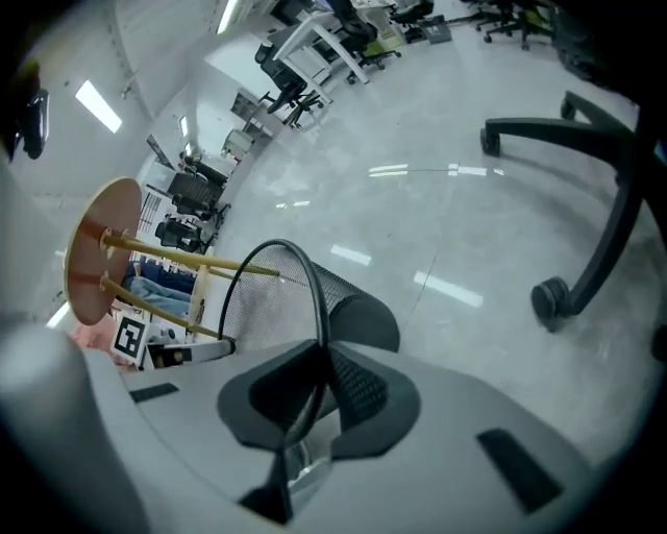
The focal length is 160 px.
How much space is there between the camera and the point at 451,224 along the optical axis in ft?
0.902

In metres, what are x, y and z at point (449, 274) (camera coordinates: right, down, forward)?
(0.237, 0.015, 0.258)

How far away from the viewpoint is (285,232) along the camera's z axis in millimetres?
747

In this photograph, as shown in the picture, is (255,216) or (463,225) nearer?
(463,225)

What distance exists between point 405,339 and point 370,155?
0.607 metres

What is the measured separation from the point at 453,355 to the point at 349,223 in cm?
42.0

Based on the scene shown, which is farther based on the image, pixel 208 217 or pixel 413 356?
pixel 208 217

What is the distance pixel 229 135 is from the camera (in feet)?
9.607

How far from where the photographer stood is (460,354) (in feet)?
0.669

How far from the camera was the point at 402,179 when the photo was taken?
38.6cm

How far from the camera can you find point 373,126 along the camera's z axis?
1.832 ft

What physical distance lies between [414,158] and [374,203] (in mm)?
192

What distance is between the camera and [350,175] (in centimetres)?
54.7

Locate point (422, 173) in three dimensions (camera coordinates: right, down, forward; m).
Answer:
(0.258, -0.251, 0.348)

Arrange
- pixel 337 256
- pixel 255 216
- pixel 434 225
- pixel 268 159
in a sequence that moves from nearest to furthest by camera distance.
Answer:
pixel 434 225 → pixel 337 256 → pixel 255 216 → pixel 268 159

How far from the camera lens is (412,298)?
295 millimetres

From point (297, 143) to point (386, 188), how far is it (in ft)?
4.295

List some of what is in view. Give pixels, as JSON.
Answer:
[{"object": "mesh wall", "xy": [325, 285]}]
